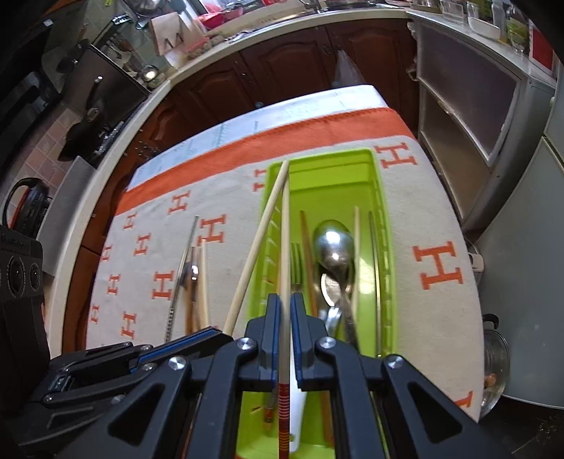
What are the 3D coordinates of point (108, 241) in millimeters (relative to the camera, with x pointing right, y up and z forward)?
(-432, -21, 425)

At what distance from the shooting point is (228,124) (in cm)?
44.1

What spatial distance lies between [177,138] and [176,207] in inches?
25.79

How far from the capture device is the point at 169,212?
0.36 metres

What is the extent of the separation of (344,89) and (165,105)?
2.551 feet

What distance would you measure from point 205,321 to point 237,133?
13.60 inches

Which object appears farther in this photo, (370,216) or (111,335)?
(111,335)

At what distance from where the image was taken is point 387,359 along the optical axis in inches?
2.49

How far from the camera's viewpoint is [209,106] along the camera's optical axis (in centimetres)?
91.6

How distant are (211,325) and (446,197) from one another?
30.9 cm

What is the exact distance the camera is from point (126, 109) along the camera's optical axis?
0.76 m

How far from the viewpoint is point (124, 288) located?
0.32m

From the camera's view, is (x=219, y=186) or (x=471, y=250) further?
(x=471, y=250)

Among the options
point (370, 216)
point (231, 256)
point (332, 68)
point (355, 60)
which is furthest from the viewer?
point (332, 68)

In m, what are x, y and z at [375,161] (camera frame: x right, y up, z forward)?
(0.092, 0.068, 0.196)

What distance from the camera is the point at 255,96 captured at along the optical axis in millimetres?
884

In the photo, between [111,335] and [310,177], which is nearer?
[310,177]

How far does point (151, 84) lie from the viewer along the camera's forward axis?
0.80m

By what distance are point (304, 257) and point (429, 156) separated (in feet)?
3.35

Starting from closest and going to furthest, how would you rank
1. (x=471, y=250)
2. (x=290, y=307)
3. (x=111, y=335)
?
(x=290, y=307), (x=111, y=335), (x=471, y=250)

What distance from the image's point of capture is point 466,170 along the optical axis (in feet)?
1.83

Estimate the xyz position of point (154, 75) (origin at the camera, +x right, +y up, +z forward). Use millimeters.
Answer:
(-653, 808, 791)
